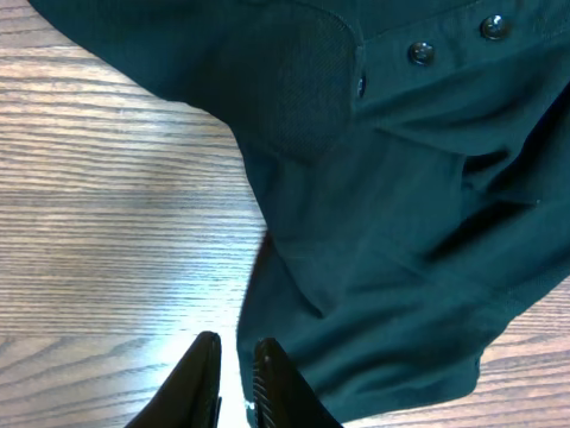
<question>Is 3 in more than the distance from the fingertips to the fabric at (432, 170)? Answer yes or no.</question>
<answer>No</answer>
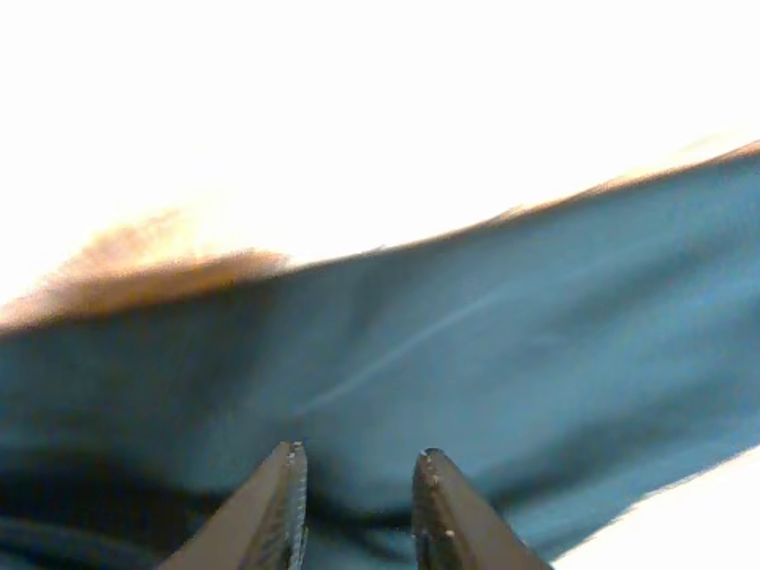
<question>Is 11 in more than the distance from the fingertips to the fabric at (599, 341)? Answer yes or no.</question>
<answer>Yes</answer>
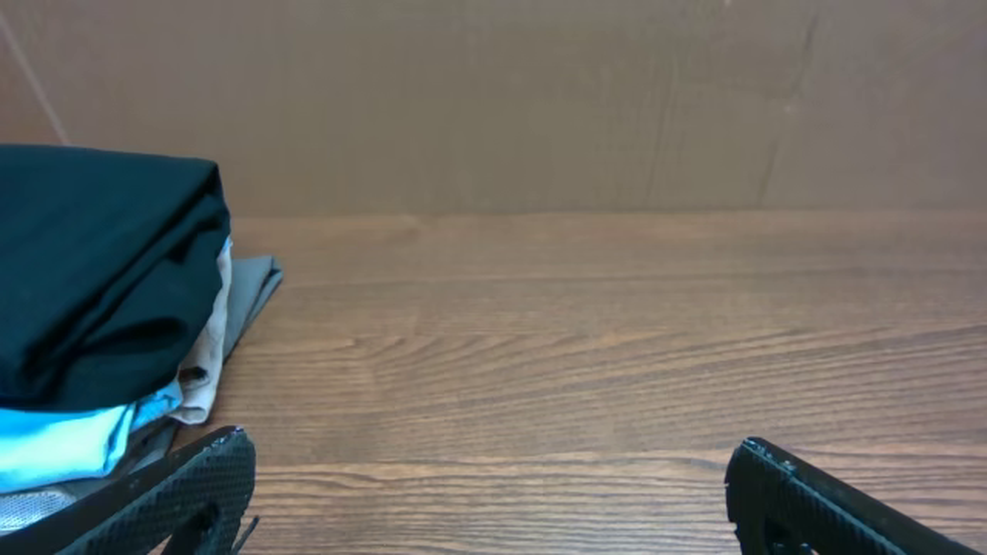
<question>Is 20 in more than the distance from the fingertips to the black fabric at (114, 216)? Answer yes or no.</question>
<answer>Yes</answer>
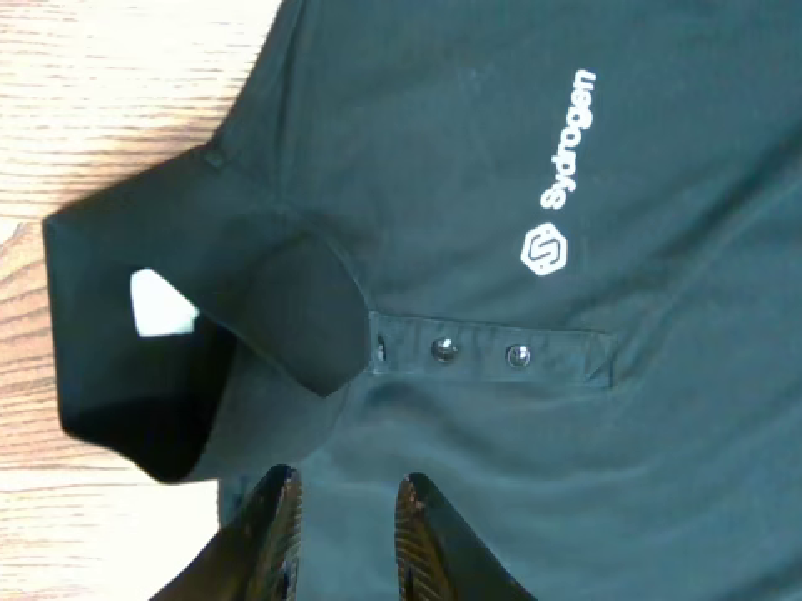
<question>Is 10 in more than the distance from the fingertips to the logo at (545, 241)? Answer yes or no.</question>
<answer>Yes</answer>
